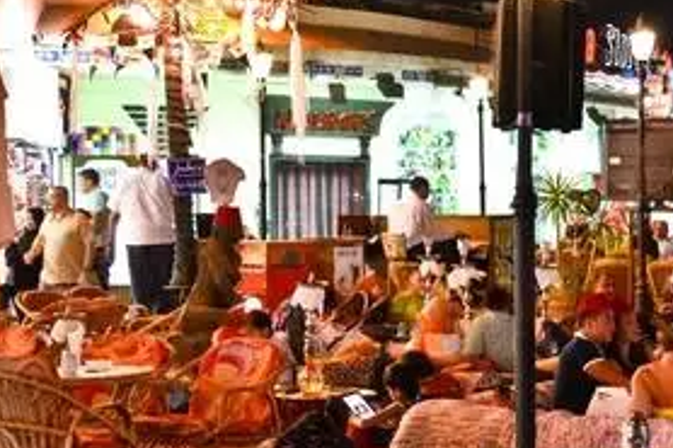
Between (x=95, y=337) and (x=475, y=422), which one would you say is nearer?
(x=475, y=422)

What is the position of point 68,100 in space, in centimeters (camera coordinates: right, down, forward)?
(-405, -187, 2901)

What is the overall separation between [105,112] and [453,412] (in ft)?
68.7

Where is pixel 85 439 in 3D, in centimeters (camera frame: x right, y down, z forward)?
(-128, 110, 972)

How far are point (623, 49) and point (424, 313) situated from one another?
38264mm

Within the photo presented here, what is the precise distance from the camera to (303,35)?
32.8 m

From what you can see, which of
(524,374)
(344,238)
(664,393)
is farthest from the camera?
(344,238)

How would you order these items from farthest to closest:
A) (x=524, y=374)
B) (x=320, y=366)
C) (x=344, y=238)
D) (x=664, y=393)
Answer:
(x=344, y=238) → (x=320, y=366) → (x=664, y=393) → (x=524, y=374)

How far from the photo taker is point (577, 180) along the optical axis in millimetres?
36332

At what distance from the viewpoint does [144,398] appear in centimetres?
1202

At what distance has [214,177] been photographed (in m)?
20.2

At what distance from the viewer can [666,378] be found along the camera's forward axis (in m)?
9.43

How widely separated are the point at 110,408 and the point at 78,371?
0.43 metres

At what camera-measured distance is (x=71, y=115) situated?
95.7 feet

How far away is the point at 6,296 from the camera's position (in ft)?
73.4

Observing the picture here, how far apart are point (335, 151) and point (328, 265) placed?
15173mm

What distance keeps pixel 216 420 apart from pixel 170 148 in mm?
9412

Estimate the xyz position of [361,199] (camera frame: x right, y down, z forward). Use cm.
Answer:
(48, -46, 3592)

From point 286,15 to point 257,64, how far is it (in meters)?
1.16

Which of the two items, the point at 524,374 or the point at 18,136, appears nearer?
the point at 524,374

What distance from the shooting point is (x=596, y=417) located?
31.6 ft

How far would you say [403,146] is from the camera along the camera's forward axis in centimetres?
3650

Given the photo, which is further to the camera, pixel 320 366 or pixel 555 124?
pixel 320 366
